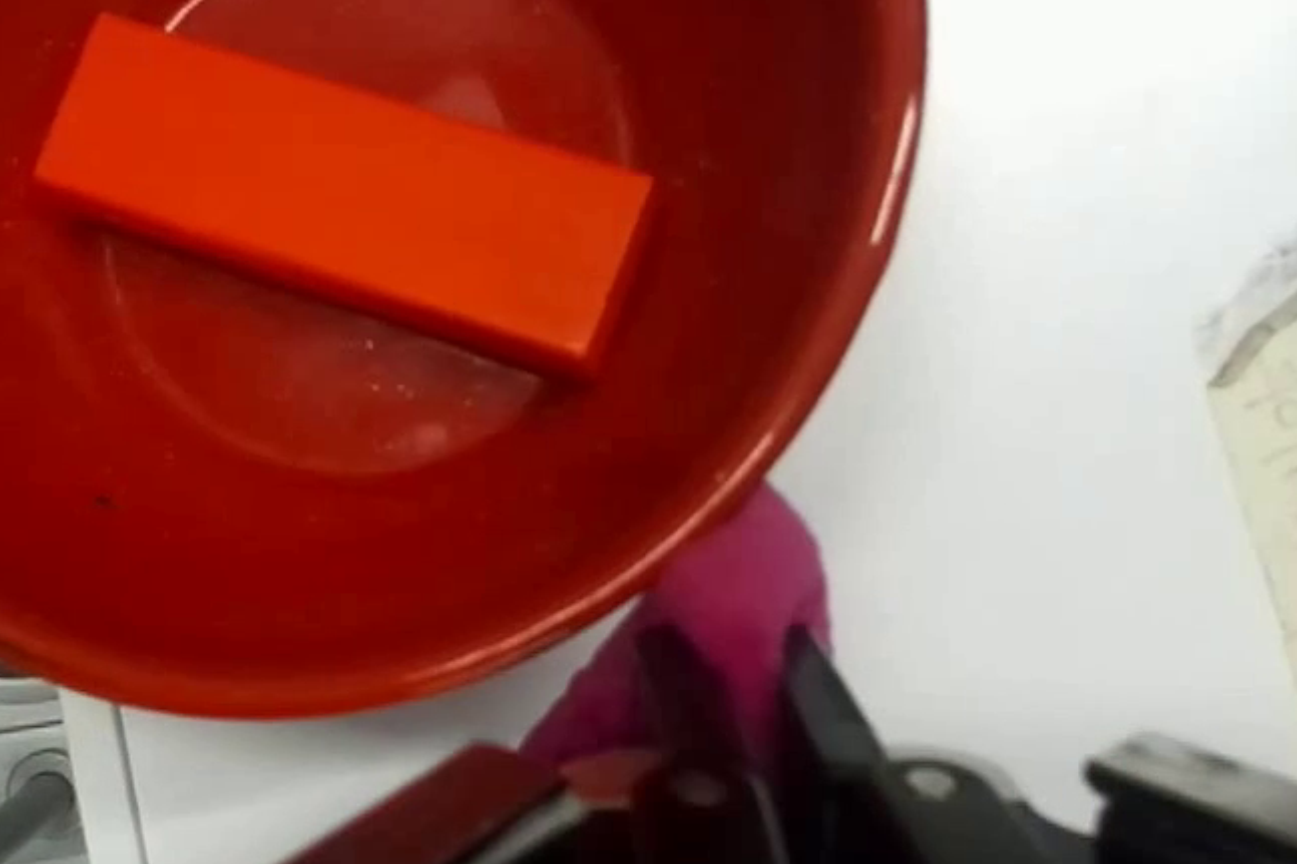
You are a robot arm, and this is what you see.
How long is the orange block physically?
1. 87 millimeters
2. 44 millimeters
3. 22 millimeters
1.

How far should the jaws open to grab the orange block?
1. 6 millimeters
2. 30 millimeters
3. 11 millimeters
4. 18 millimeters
2.

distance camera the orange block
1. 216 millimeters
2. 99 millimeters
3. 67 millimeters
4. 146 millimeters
1.

